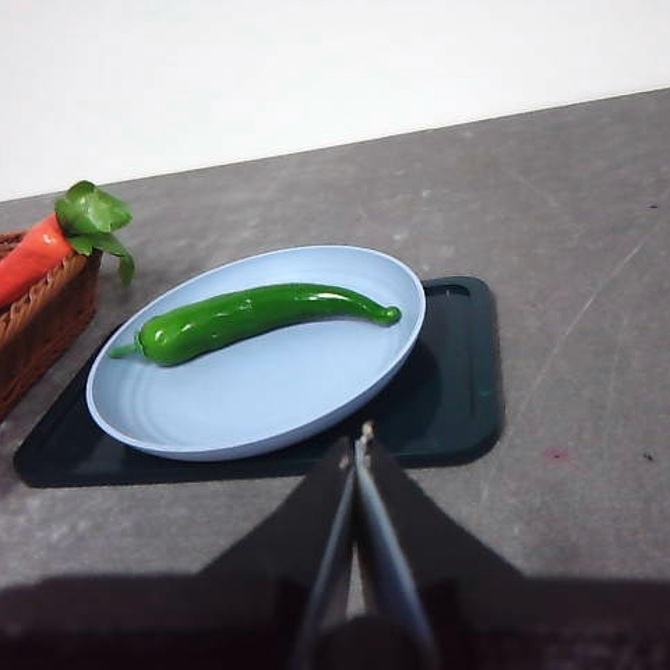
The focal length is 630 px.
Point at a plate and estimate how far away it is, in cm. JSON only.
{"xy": [253, 397], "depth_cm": 35.7}
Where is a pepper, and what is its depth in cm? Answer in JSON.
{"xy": [203, 327], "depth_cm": 38.9}
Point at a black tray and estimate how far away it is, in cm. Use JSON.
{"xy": [436, 415], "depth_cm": 31.5}
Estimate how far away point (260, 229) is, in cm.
57.7
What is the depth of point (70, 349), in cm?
46.1
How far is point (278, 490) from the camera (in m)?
0.300
